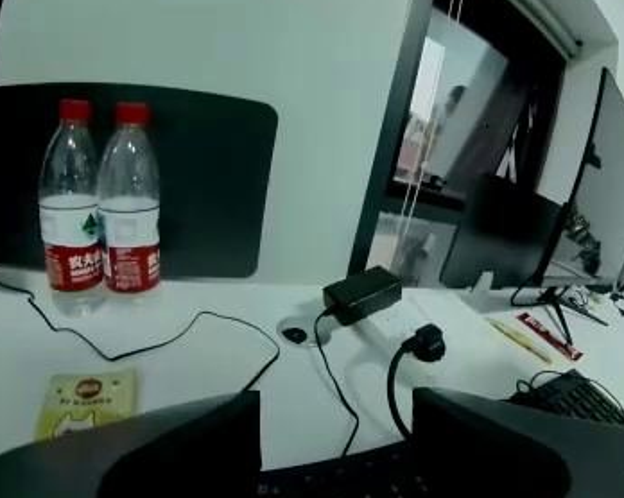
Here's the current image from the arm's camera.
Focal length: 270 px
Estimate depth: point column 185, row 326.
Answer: About 27.8 centimeters from the camera.
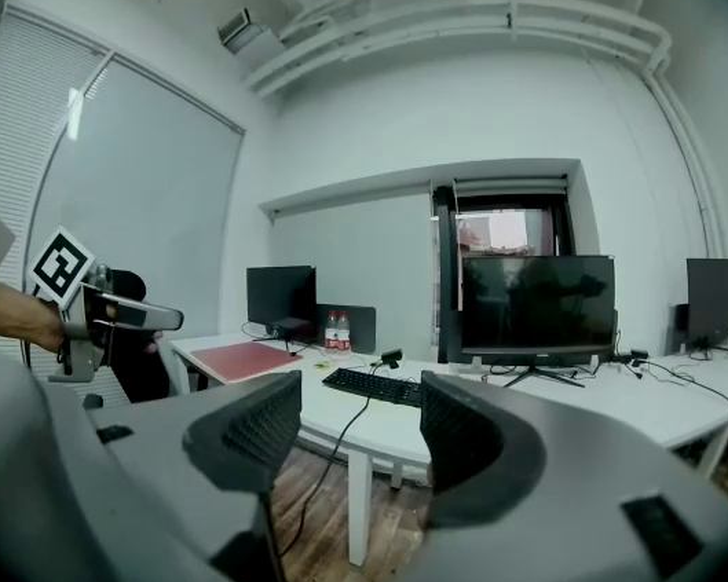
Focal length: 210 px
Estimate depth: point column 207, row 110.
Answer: About 93.0 centimeters from the camera.
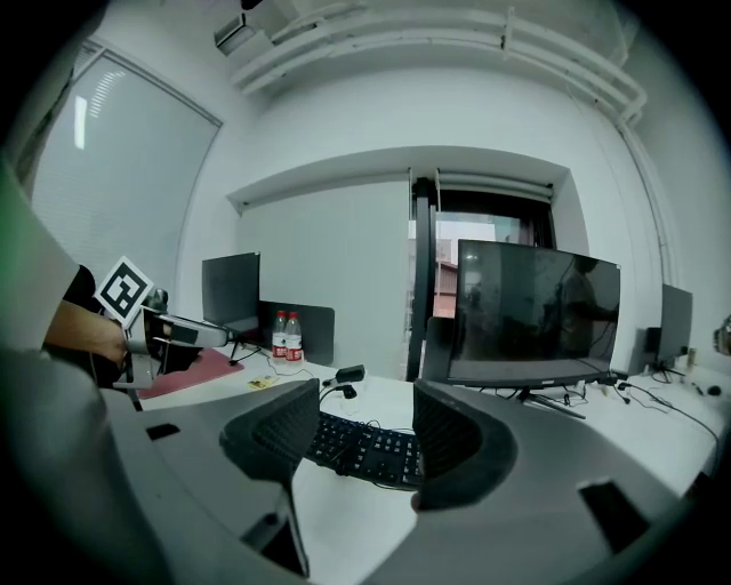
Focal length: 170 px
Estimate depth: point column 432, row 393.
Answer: About 7.7 centimeters from the camera.
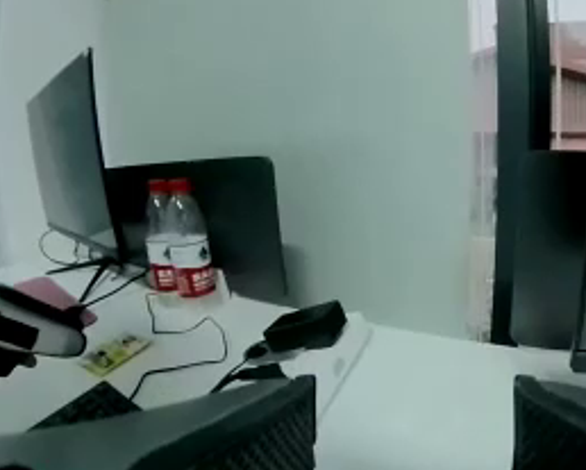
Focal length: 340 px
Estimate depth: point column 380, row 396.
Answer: About 34.2 centimeters from the camera.
